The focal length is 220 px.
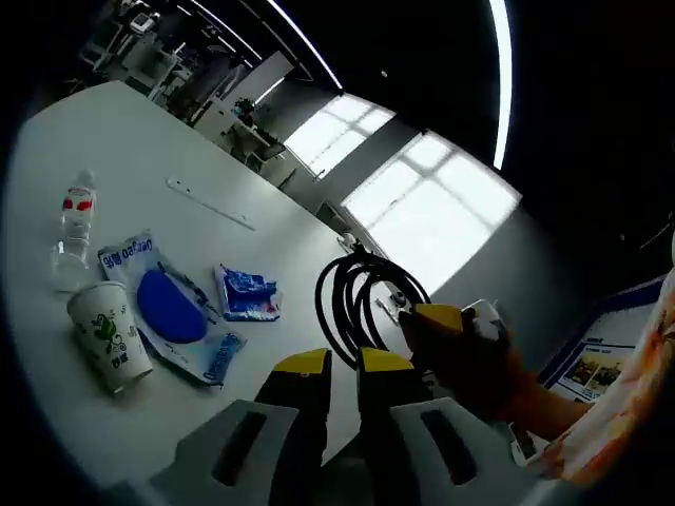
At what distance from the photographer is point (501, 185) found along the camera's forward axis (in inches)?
87.85

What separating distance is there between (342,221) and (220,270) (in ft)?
8.041

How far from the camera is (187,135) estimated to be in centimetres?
61.3

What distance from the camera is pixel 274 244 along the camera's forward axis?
0.644 meters

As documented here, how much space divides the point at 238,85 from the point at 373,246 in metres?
4.929

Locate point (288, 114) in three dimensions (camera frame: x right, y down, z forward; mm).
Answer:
(-1391, -3382, 4668)

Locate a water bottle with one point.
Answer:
(72, 227)

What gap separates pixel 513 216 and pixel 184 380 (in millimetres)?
2941

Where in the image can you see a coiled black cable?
(335, 314)

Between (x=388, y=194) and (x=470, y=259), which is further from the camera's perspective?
(x=388, y=194)

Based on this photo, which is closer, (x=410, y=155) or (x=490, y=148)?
(x=490, y=148)

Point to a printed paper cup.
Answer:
(111, 337)

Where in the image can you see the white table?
(127, 148)

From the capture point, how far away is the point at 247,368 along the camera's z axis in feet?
0.823

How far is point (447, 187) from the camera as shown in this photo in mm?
2570

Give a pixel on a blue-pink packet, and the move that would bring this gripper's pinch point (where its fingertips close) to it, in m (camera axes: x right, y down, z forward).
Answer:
(248, 293), offset (-0.161, 0.023, 0.225)

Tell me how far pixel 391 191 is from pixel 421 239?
82.5 cm

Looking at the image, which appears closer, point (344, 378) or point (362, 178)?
point (344, 378)

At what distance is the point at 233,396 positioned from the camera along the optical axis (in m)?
0.197

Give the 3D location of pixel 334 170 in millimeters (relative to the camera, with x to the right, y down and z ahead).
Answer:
(-154, -1301, 3455)

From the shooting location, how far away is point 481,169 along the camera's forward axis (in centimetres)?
241.5

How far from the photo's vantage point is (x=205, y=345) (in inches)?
8.41
